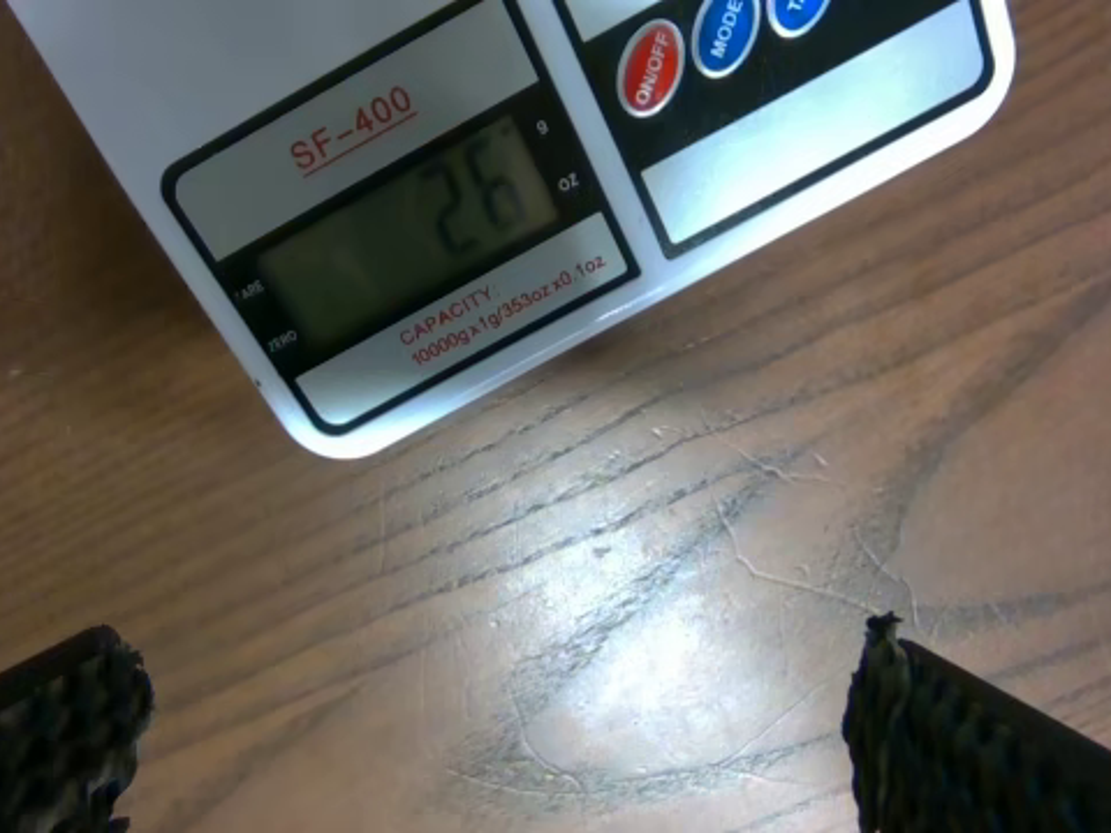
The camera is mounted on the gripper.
Question: Please work out how wide the display at column 376, row 255 is. In inches, please. Just the number.
Answer: 0.8

